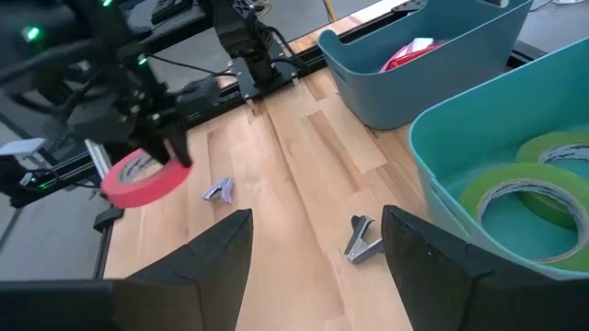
(1) how far ahead along the gripper direction is the green tape roll located at (518, 177)
Solution: 18.3 centimeters
(2) What is the separation between the fingertips and the purple staple remover?
Solution: 39.2 centimeters
(3) How far apart are the jaw tips and the pink tape roll located at (130, 193)?
Solution: 31.9 centimeters
(4) Please say whether the green tape roll located at (518, 177) lies to the right of the robot's hand. True or false?
Solution: true
